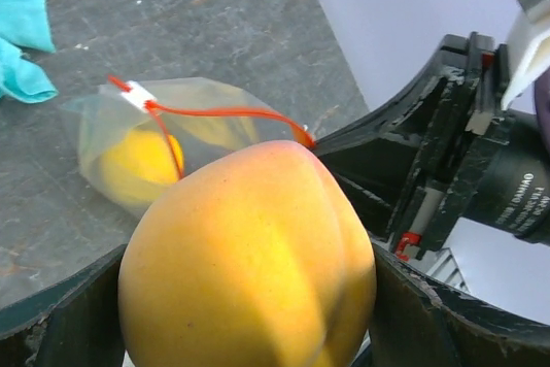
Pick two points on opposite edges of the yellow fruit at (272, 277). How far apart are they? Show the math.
True size ≈ 7.3 cm
Edges: (130, 357), (363, 226)
Size in pixels = √((363 - 130)² + (357 - 226)²) = 267 px
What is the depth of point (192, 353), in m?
0.10
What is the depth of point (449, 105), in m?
0.17
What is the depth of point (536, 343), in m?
0.06
